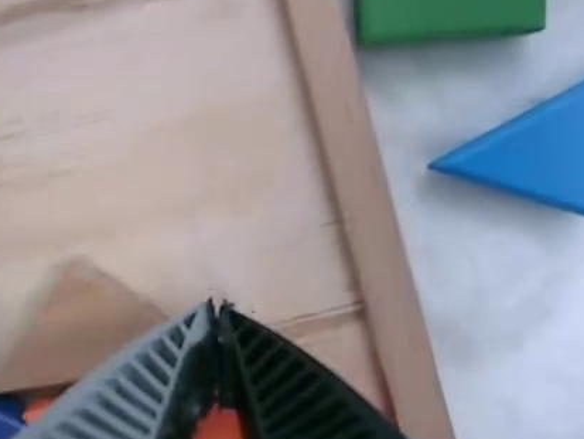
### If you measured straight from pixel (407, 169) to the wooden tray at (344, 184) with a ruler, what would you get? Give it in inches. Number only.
0.6

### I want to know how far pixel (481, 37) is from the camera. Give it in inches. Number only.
4.7

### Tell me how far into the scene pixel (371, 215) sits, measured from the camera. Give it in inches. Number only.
4.6

